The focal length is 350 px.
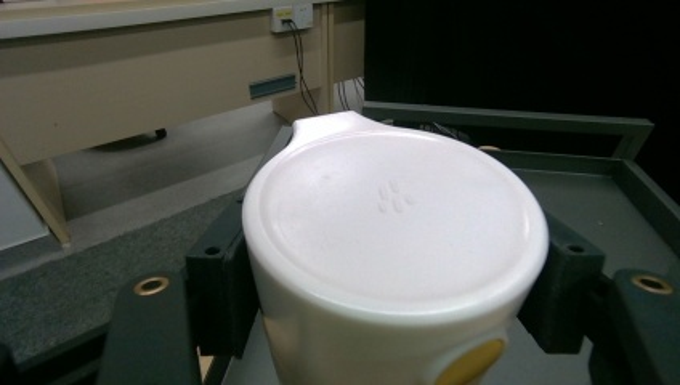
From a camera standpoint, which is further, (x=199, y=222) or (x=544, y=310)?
(x=199, y=222)

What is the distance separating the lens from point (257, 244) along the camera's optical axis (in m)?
0.062

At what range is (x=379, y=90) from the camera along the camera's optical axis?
133.4 cm

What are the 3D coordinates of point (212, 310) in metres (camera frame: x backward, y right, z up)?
(-0.071, -0.026, -0.024)

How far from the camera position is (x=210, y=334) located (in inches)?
2.87

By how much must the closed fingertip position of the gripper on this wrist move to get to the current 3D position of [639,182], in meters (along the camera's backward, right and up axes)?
(-0.155, 0.223, 0.016)

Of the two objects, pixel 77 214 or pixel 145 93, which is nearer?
pixel 145 93

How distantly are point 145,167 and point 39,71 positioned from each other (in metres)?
0.721

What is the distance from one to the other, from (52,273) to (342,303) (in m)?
1.456

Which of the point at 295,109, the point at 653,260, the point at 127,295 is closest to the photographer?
the point at 127,295

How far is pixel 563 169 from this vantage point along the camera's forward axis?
0.310 m

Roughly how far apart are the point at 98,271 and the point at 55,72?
624 mm

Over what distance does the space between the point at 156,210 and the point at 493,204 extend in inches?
60.83

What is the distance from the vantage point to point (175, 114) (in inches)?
49.90

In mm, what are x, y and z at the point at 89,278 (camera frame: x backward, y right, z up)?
(-1118, -813, -276)

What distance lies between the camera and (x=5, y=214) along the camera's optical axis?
1086 millimetres

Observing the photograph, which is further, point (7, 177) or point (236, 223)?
point (7, 177)

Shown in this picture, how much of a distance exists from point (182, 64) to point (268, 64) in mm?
316

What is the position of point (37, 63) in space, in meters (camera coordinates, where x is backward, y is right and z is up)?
(-0.970, -0.849, 0.364)

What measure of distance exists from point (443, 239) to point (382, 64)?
1.299m

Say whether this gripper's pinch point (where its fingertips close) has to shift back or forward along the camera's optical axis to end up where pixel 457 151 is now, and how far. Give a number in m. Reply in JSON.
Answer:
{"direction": "back", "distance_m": 0.032}

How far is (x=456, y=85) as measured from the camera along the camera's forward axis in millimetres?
1141

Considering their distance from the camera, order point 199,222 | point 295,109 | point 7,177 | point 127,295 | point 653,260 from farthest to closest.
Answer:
point 295,109 > point 199,222 > point 7,177 > point 653,260 > point 127,295

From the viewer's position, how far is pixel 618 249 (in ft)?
0.802

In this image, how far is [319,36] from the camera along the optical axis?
4.547 feet

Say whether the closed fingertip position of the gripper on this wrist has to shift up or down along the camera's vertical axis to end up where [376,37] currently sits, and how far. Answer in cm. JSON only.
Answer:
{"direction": "up", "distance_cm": 55.5}

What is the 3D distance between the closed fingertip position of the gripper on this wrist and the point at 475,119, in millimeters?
206
